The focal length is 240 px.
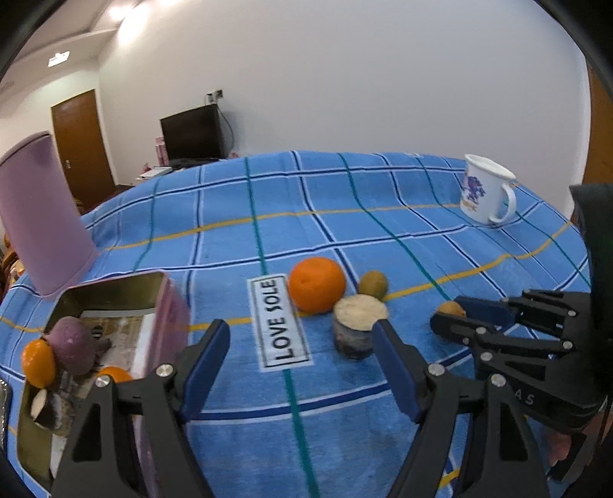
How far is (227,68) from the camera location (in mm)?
1197

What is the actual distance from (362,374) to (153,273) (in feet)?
0.575

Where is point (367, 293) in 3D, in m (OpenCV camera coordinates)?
(0.055, 0.026, 0.183)

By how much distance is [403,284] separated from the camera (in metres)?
0.205

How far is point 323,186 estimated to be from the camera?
1.113 feet

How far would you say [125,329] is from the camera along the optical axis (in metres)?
0.170

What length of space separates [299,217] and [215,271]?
13.1cm

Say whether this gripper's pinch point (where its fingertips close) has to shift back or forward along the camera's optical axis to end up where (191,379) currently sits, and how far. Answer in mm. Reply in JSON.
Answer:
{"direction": "back", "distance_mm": 60}

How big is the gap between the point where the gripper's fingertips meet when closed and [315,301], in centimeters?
4.5

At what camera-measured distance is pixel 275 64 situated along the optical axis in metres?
1.078

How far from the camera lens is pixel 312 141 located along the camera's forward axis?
1325mm

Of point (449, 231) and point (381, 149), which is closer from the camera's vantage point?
point (449, 231)

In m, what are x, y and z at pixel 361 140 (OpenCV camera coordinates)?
(0.349, -0.697, 1.181)

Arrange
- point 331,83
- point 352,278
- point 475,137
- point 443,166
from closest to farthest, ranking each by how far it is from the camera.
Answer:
point 352,278 < point 443,166 < point 475,137 < point 331,83

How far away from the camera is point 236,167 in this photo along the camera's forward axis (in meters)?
0.337

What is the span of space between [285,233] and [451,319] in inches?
8.00

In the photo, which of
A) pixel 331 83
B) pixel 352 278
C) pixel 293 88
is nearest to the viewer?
pixel 352 278

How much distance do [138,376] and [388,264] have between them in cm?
25.1

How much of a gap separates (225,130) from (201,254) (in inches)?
66.90

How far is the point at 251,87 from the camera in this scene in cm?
124.1

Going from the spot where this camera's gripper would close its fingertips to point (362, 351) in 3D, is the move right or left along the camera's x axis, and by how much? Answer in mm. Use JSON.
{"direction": "right", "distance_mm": 41}

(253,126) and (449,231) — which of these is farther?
(253,126)

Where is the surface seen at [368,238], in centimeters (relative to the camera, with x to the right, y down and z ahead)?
(7.9, -2.7, 26.3)

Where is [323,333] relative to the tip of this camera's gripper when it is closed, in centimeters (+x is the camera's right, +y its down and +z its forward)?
(1.8, 1.9, 4.1)

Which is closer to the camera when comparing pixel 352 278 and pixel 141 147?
pixel 352 278

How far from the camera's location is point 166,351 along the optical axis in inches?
4.98

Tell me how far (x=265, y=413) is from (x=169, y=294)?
10.8 cm
